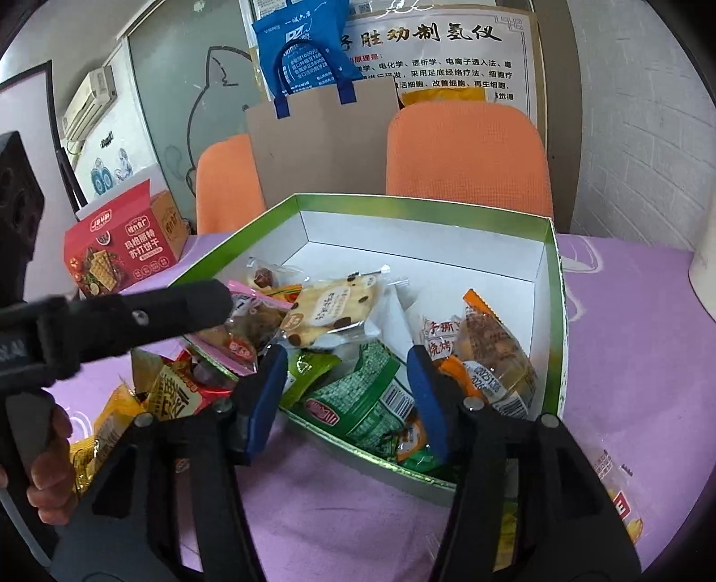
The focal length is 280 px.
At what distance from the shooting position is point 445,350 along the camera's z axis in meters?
0.153

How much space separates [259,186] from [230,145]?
20.0cm

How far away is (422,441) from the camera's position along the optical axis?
0.108m

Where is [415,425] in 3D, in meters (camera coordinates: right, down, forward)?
(0.033, 0.069, 0.117)

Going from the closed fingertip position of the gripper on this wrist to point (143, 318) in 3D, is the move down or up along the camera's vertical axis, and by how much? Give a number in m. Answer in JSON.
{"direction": "up", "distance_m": 0.025}

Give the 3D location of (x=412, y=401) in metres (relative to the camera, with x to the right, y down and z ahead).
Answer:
(0.034, 0.061, 0.128)

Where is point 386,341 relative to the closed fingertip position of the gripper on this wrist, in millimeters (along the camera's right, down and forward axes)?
(25, 1, 38)

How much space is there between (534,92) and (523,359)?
0.905 metres

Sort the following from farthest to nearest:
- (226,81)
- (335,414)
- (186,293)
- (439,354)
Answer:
(226,81)
(439,354)
(335,414)
(186,293)

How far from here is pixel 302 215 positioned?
13.00 inches

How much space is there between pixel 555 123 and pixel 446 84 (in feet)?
1.233

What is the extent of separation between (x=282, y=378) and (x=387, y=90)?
26.28 inches

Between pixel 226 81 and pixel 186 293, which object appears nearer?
pixel 186 293

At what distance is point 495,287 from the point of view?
0.735ft

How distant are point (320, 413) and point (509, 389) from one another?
0.291 ft

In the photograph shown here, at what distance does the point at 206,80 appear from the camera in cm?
84.0

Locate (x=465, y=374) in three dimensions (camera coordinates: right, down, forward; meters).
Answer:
(0.051, 0.039, 0.104)

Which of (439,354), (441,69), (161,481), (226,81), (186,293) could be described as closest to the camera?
(161,481)

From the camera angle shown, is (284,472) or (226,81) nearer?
(284,472)

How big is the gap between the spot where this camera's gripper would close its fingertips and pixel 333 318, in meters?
0.032

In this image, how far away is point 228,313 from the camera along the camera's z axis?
103 millimetres

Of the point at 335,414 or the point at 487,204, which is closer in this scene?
the point at 335,414

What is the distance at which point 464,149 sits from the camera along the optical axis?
0.471 metres

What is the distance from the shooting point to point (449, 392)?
0.083m

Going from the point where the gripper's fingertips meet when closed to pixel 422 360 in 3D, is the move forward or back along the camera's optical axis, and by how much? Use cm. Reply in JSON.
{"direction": "back", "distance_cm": 2.7}

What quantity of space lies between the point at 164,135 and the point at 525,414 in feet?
5.456

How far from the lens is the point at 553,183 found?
27.23 inches
